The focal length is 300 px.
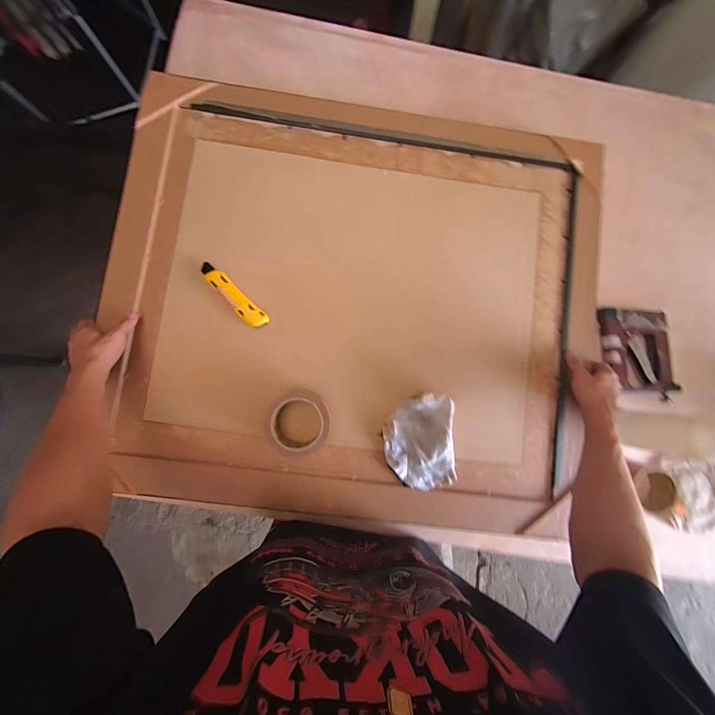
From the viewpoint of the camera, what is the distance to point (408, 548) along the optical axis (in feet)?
1.370

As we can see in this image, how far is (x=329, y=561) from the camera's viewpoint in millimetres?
380

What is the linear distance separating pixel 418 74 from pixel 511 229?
1.261ft

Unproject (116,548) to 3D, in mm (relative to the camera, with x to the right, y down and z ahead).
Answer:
(-996, 787, 1243)

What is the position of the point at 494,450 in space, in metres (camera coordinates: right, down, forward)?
(0.247, 0.167, 0.542)

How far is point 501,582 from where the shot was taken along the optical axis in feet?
4.339

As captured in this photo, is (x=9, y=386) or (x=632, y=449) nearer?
(x=632, y=449)

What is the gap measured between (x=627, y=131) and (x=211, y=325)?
3.129 feet

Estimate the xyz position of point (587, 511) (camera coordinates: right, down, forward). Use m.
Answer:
(0.292, 0.196, 0.382)

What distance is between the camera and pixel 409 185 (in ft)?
1.892

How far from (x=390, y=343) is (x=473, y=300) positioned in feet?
0.592

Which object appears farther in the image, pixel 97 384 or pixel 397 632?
pixel 97 384

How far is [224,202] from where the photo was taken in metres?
0.555

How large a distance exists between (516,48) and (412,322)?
1222 millimetres

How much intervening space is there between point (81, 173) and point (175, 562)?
74.89 inches

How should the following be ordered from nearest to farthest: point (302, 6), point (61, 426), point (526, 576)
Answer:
point (61, 426), point (526, 576), point (302, 6)

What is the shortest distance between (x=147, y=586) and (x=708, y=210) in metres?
2.130

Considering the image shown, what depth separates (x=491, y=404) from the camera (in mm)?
552

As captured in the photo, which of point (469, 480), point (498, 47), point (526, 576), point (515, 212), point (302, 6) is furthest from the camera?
point (302, 6)

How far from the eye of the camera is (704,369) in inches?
24.62

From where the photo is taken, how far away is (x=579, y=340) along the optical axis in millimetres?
562

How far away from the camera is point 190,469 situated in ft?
1.669

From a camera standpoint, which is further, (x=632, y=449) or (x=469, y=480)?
(x=632, y=449)
